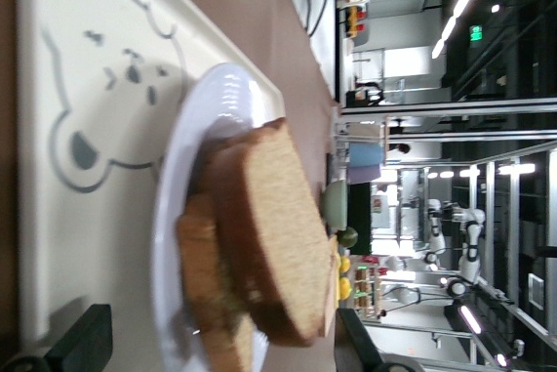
- From the tips of the fingers, how far is it to the plate at pixel (223, 105) in millimetres? No need to be exact.
- about 126mm
- Along the direction of approach, how far does the bread at pixel (223, 321) lie ahead of the tips in millimetres? No need to be exact.
- about 23mm
